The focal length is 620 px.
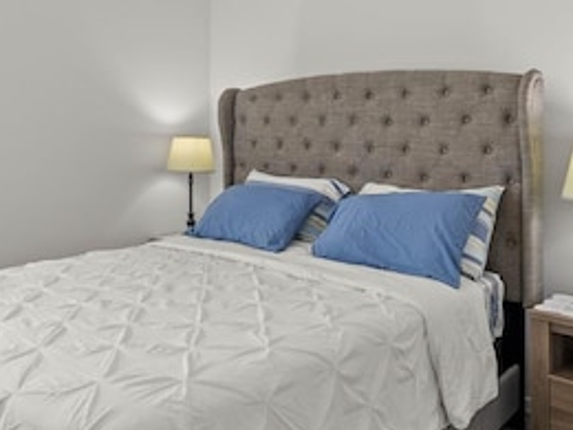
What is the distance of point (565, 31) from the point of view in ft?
8.94

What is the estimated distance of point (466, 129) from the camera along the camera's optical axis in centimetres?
284

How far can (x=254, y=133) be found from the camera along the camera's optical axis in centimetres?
366

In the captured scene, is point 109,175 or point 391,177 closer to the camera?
point 391,177

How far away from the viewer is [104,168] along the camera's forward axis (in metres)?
3.60

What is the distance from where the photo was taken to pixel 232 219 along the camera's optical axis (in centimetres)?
305

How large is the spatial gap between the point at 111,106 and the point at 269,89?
0.95 meters

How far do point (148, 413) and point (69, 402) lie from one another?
18 cm

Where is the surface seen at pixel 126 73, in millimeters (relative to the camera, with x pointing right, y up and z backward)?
(-976, 864, -3644)

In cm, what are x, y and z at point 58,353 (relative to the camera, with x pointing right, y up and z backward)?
(-57, -34, -156)

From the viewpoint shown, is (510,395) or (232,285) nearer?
(232,285)

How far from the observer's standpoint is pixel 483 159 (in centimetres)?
279

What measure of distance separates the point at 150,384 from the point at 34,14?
97.8 inches

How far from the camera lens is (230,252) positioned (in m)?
2.79

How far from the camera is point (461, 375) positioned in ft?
7.24

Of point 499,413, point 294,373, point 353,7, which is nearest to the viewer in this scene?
point 294,373

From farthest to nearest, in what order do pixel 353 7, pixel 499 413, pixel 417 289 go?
pixel 353 7
pixel 499 413
pixel 417 289

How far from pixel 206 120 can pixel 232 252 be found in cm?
164

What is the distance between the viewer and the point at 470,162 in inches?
111

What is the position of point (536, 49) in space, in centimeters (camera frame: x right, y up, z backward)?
(111, 75, -281)

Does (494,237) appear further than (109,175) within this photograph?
No

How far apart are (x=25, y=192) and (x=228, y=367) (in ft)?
7.11

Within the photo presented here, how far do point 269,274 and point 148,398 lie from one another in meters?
1.13
